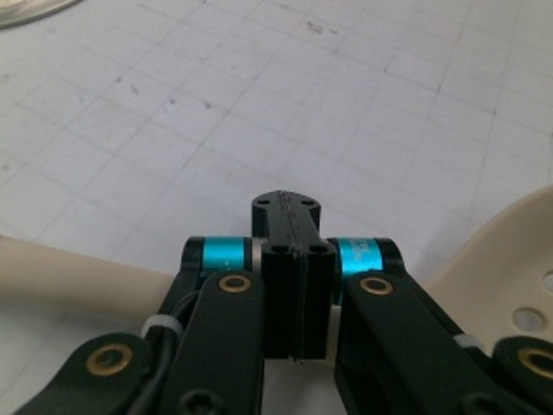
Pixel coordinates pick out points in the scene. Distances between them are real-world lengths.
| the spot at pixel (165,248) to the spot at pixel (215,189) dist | 3 cm |
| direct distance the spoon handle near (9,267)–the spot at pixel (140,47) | 11 cm |
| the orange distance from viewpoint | not found |
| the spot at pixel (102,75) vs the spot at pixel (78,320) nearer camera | the spot at pixel (78,320) |
